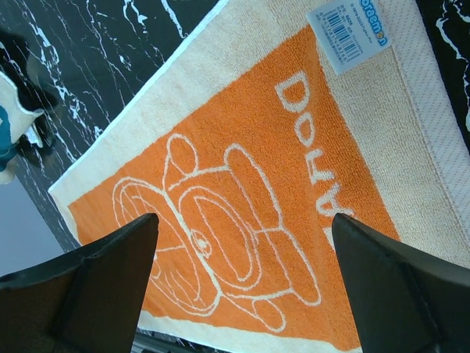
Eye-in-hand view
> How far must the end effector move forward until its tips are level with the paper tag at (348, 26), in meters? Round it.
0.08 m
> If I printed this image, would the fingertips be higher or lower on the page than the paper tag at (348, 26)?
lower
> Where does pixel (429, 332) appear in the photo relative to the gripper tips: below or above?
below
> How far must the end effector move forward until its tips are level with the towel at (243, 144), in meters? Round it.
0.10 m
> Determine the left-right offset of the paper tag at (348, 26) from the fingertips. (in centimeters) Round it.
5 cm right
